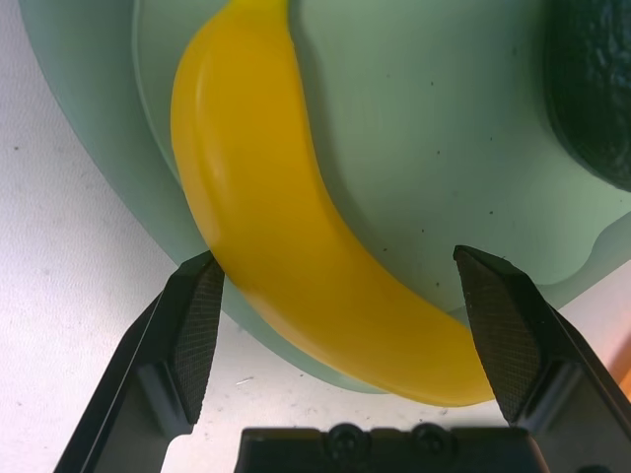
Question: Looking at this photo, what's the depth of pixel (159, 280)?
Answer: approximately 5.5in

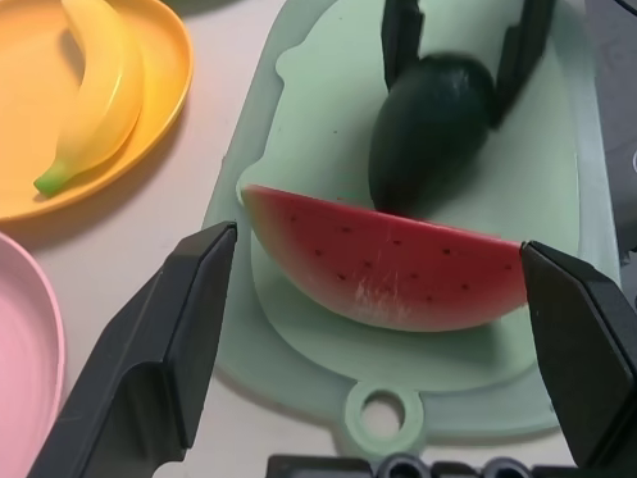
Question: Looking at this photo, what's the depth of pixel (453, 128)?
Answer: approximately 9.6in

